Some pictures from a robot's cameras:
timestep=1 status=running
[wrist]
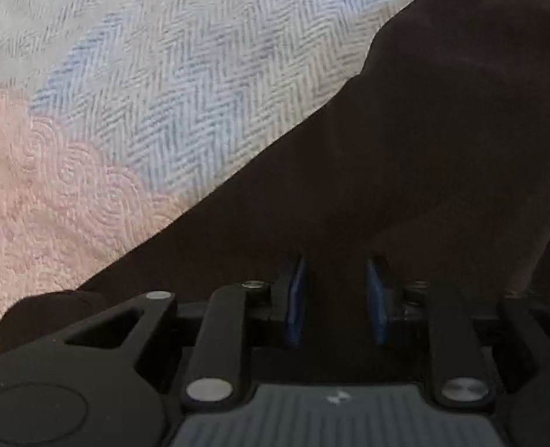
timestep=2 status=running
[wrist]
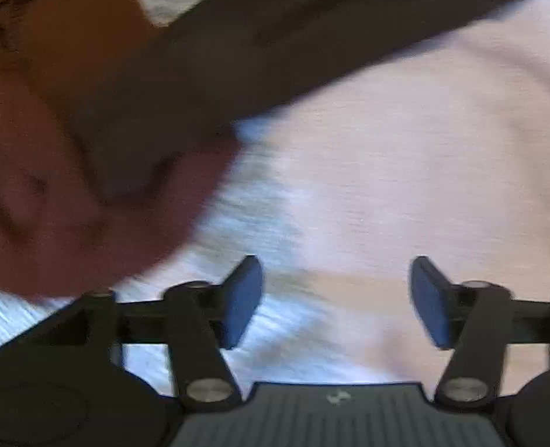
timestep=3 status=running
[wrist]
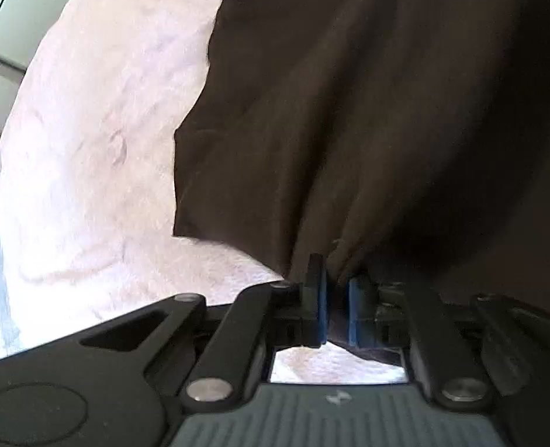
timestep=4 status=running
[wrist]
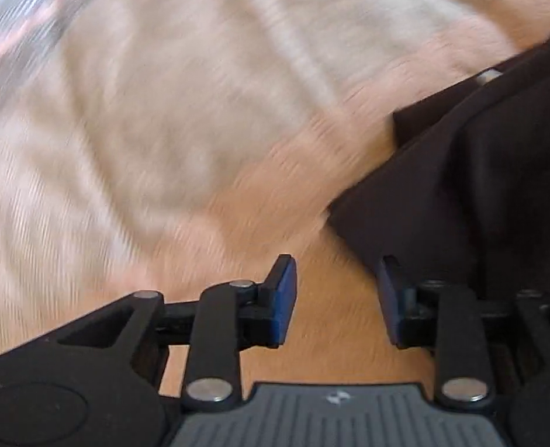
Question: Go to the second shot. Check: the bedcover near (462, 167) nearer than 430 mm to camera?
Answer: yep

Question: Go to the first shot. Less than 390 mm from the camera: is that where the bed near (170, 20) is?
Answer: yep

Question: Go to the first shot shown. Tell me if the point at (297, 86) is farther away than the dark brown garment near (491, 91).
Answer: yep

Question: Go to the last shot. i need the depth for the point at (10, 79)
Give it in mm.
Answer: Its depth is about 368 mm.

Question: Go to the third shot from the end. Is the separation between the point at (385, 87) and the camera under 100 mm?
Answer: nope

